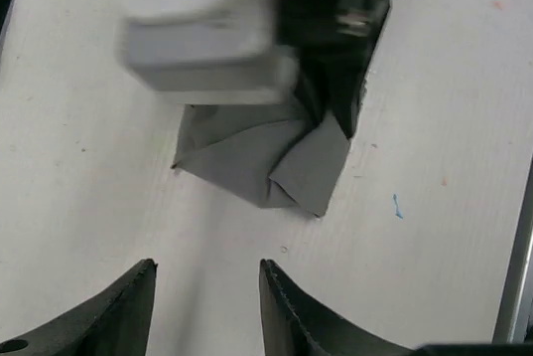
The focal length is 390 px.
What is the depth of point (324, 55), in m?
0.145
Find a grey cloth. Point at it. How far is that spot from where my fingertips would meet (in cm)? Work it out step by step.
Where the fingertips would meet: pixel (209, 267), depth ~ 14.8 cm
Grey cloth: pixel (278, 159), depth ~ 25.0 cm
Ahead = object depth - fingertip depth = 25.0 - 14.8 = 10.2 cm
Right of the fingertips ~ 3.9 cm
Down from the fingertips ~ -5.2 cm
Distance = sqrt(ahead**2 + right**2 + down**2) = sqrt(10.2**2 + 3.9**2 + (-5.2)**2) = 12.1 cm
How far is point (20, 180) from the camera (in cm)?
24.5
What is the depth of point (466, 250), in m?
0.253
